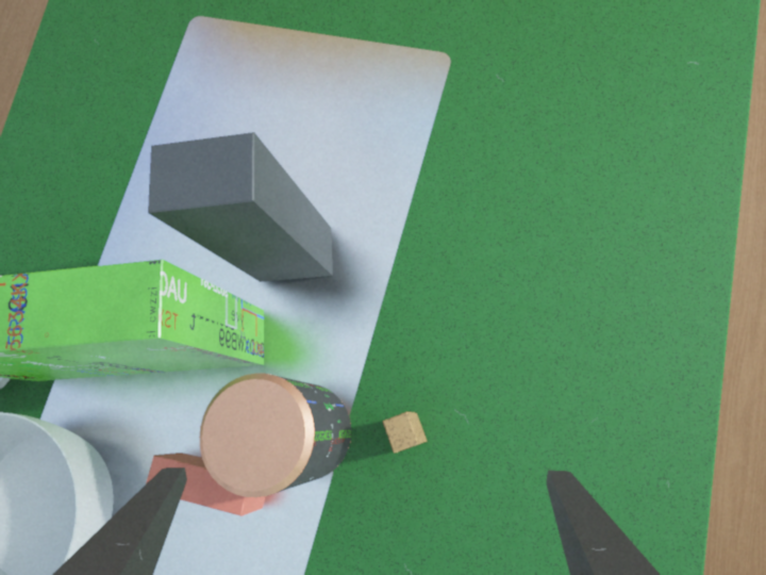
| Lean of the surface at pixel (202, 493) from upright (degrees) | 90 |
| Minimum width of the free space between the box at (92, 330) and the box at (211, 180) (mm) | 24 |
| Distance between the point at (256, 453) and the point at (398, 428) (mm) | 96 |
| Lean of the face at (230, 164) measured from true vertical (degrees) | 90 |
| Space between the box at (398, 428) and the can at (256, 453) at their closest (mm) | 33 |
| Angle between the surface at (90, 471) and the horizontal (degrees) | 78 |
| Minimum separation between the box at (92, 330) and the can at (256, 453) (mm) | 28 |
